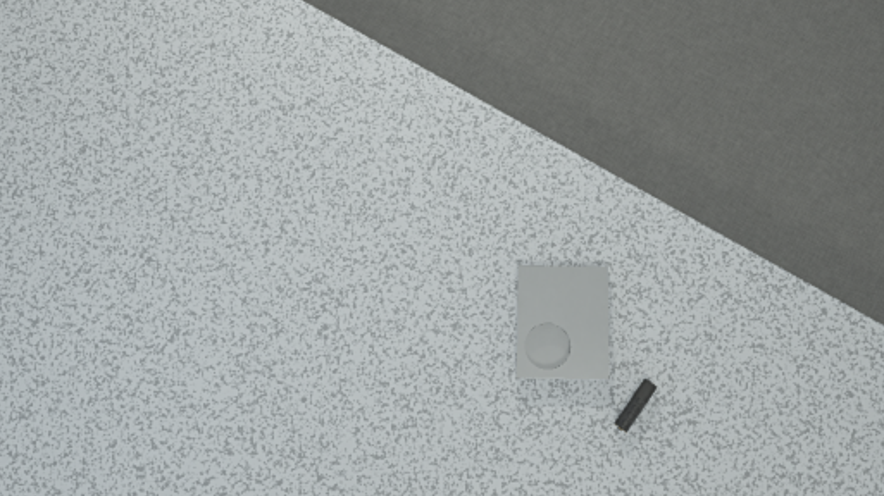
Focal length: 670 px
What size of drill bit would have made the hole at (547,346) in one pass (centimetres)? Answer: 4 centimetres
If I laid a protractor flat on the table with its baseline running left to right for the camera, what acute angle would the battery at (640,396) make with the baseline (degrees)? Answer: 53 deg
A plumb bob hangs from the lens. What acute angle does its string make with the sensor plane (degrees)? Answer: 78 deg
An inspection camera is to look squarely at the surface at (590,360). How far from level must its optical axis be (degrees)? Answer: 90 deg
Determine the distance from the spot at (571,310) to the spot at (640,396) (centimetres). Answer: 10 centimetres
